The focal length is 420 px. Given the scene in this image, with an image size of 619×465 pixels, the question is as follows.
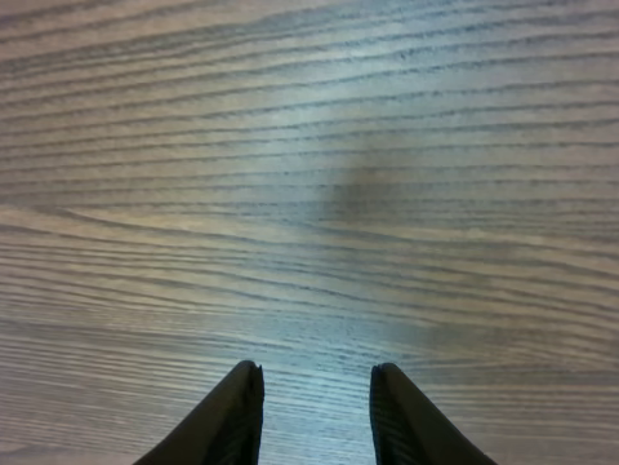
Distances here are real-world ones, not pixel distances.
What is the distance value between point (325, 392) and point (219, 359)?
6.5 cm

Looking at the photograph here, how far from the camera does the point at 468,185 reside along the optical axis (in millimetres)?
208

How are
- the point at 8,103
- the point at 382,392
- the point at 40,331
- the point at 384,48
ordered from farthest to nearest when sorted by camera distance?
1. the point at 40,331
2. the point at 8,103
3. the point at 384,48
4. the point at 382,392

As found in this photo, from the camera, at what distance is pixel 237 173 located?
0.727 feet

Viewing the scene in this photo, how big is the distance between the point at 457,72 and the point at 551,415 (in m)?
0.19

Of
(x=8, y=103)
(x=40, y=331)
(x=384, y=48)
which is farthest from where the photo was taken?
(x=40, y=331)

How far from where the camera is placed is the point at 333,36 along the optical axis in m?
0.20

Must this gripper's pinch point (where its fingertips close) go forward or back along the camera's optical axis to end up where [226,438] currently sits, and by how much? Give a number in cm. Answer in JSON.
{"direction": "back", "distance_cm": 2.6}

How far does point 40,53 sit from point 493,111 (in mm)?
234

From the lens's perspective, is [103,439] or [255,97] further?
[103,439]

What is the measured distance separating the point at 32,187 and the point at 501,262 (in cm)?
26.1

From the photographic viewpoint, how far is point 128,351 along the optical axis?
0.838 ft

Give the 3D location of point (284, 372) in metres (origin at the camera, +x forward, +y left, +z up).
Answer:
(0.245, 0.015, -0.082)

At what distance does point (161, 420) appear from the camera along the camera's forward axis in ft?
0.87

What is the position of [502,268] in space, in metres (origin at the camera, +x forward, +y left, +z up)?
(0.215, -0.100, -0.018)

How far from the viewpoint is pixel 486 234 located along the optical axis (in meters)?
0.21

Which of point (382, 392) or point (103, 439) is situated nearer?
point (382, 392)

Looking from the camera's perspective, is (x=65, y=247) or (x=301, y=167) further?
(x=65, y=247)

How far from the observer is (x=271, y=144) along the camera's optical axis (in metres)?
0.22

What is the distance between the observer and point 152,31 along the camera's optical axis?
21.0cm

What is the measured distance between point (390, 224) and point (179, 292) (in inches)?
4.93

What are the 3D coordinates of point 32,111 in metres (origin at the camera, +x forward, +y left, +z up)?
(0.228, 0.151, 0.066)

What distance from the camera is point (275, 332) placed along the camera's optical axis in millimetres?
240

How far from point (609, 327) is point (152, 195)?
0.831 feet

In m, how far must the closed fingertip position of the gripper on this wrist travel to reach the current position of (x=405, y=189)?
0.14

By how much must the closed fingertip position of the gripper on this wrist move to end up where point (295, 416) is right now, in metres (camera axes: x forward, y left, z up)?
(0.156, 0.009, -0.076)

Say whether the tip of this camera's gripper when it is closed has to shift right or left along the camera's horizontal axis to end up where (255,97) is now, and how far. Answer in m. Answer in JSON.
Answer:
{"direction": "left", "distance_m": 0.028}
